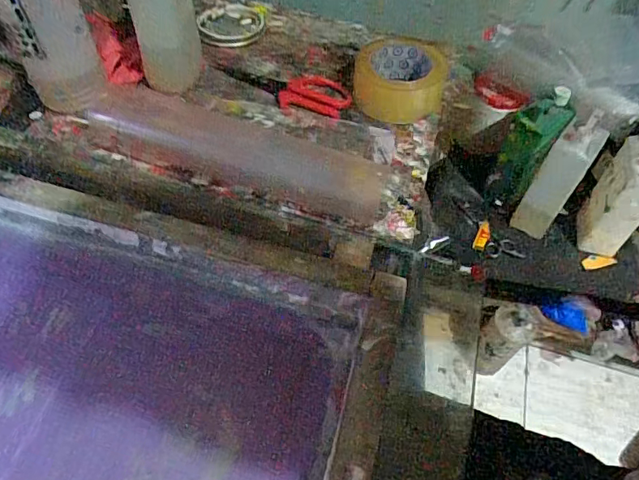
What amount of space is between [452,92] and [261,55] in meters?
0.280

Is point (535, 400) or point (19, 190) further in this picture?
point (535, 400)

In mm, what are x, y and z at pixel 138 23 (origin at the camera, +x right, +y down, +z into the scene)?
(-219, -261, 582)

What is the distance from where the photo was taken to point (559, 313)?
0.993 m

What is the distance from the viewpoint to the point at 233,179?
0.524 metres

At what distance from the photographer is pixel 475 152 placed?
2.715 ft

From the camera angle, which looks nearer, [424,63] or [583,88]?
[424,63]

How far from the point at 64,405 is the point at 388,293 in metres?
0.277

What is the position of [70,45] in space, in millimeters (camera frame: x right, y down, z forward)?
(-274, -215, 531)

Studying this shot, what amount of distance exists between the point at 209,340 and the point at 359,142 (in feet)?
0.907

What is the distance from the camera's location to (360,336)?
0.426 m

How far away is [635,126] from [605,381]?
24.79 inches

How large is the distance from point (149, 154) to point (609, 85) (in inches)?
28.82

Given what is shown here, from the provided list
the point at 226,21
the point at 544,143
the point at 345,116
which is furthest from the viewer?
the point at 544,143

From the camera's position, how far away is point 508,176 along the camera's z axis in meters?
0.857

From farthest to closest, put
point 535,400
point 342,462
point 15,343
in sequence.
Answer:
point 535,400, point 15,343, point 342,462

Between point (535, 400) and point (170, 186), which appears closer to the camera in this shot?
point (170, 186)

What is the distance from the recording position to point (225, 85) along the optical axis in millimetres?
652

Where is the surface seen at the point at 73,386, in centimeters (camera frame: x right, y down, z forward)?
(-19.8, 11.7, 38.7)

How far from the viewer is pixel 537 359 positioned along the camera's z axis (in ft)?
3.719

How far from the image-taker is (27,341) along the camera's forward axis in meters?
0.405

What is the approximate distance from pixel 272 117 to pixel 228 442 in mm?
375

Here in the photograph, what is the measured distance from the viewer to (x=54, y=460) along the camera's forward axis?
35.6cm
